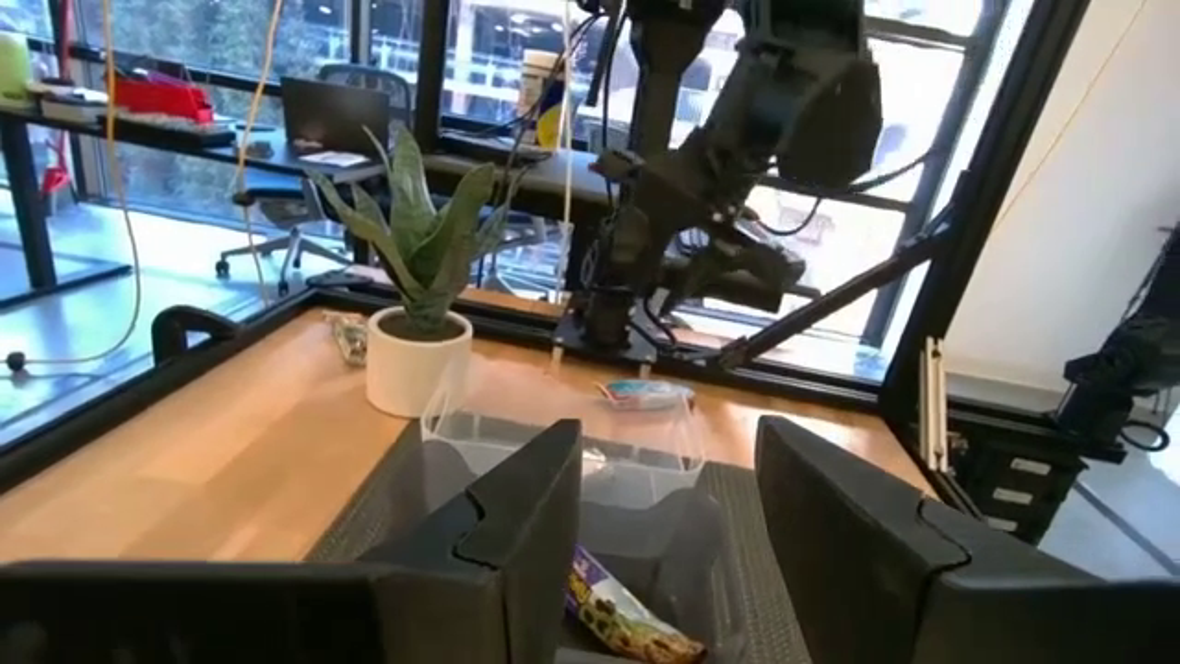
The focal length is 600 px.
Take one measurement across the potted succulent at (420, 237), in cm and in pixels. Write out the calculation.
True size ~ 23.0 cm
Edges: (395, 141), (459, 379)
Size in the image = sqrt((459 - 395)**2 + (379 - 141)**2) = 246 px
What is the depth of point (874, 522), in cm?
6.5
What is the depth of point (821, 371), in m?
0.78
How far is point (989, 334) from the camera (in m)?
3.27
